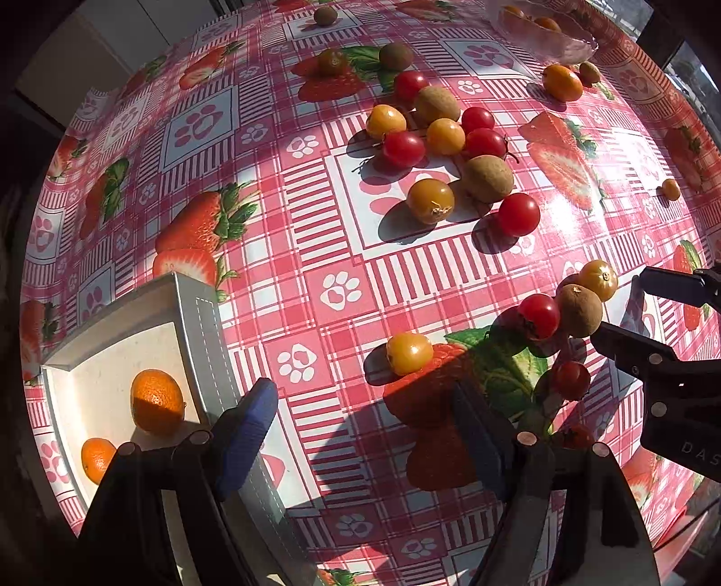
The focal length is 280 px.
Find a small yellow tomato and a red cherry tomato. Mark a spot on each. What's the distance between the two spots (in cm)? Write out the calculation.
Small yellow tomato: pixel (409, 350), depth ≈ 11.3 cm
Red cherry tomato: pixel (519, 212), depth ≈ 11.4 cm
Difference across the image ≈ 8.5 cm
Depth difference = 11.4 - 11.3 = 0.1 cm
Distance = sqrt(difference across the image^2 + depth difference^2) = sqrt(8.5^2 + 0.1^2) = 8.5 cm
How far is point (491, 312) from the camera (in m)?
0.13
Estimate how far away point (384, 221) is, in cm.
13.8
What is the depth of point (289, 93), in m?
0.16
